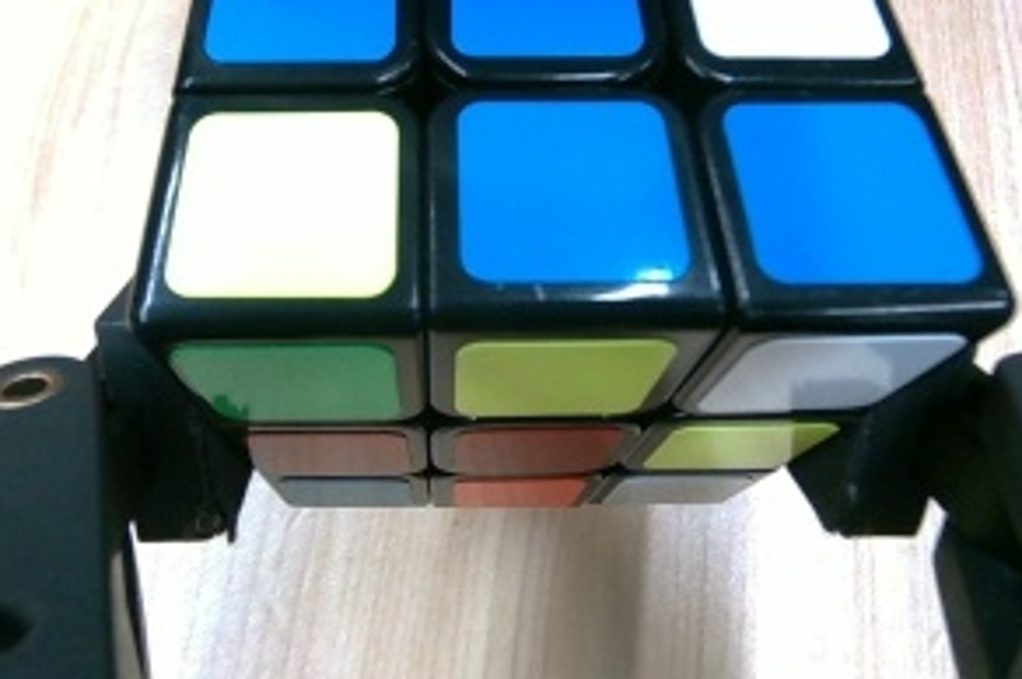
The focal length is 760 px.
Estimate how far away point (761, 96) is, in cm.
7.0
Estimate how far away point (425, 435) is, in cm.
8.1
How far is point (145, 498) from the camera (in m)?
0.08
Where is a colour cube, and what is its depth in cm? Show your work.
Position in the image: (568, 250)
Opposite edges: (159, 173), (957, 173)
Apparent size = 957 - 159 = 798 px
Physical size ≈ 7.1 cm
Depth = focal length * physical size / apparent size = 760 * 7.1 / 798 = 6.8 cm
